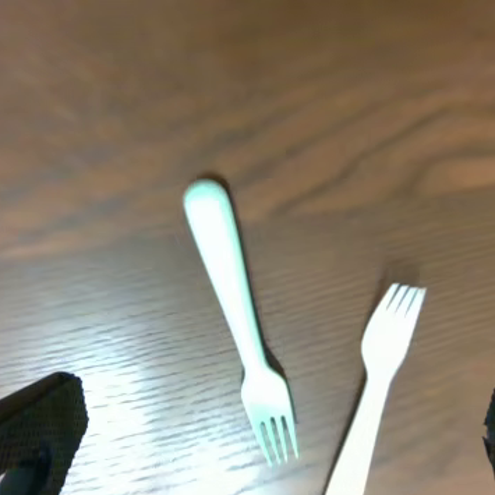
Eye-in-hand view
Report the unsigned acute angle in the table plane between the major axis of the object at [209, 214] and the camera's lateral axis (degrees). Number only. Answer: 74
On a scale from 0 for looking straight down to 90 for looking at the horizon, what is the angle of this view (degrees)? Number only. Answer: 12
